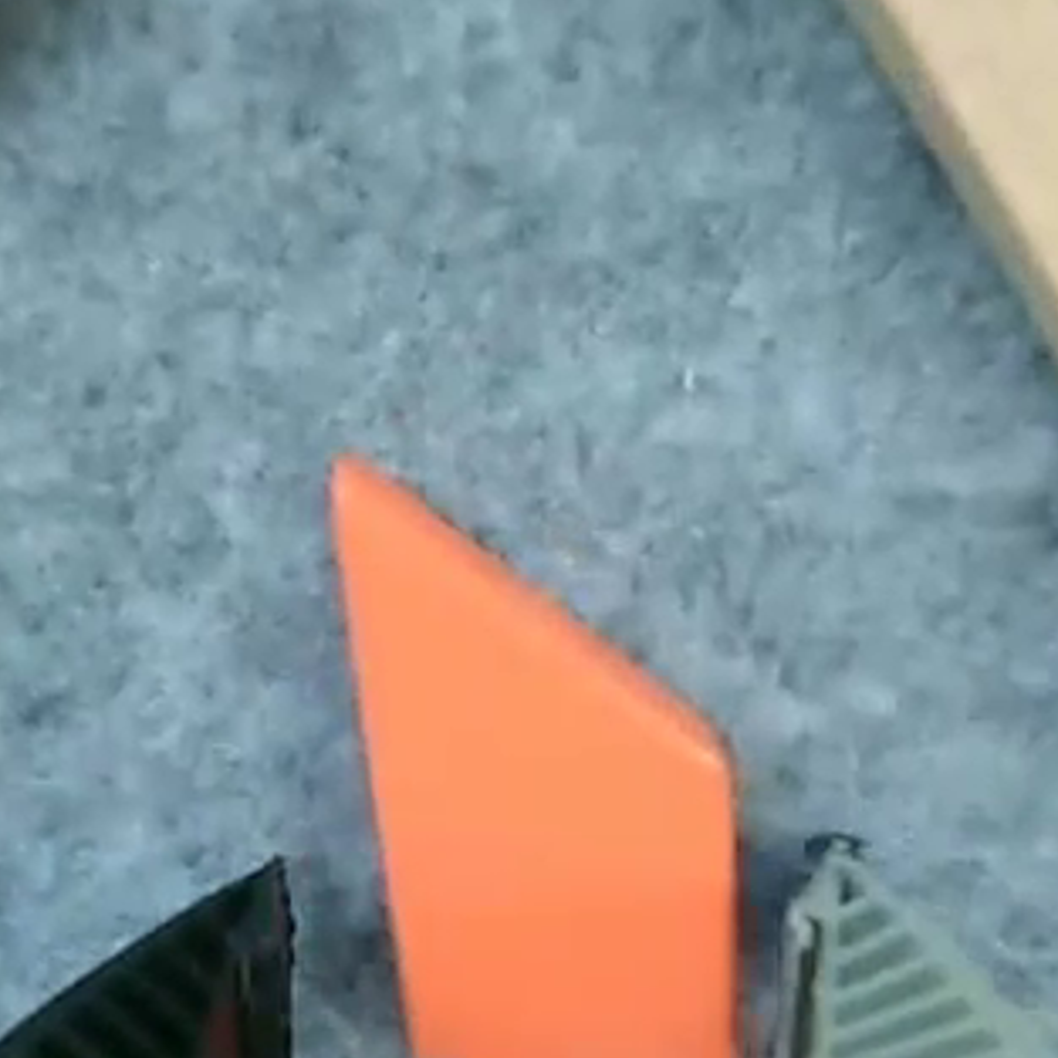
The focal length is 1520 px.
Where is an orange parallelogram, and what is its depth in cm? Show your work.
Position in the image: (549, 792)
Edges: (387, 888), (732, 841)
Span in the image = √((732 - 387)² + (888 - 841)²) = 348 px
Real span ≈ 2.6 cm
Distance = focal length · real span / span in the image = 1520 · 2.6 / 348 = 11.4 cm
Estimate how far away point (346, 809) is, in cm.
11.8
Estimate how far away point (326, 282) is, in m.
0.102
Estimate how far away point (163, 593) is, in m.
0.111
